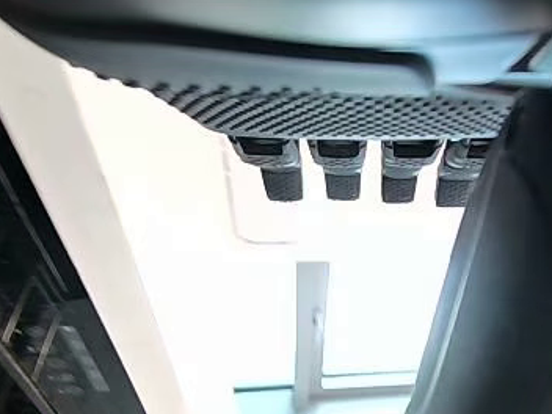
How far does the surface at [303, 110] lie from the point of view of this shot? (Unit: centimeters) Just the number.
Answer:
8.0
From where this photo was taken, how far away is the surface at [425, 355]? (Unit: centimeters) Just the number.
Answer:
7.0
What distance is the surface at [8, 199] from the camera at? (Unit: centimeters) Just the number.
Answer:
35.4
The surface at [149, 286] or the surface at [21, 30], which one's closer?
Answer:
surface at [21, 30]
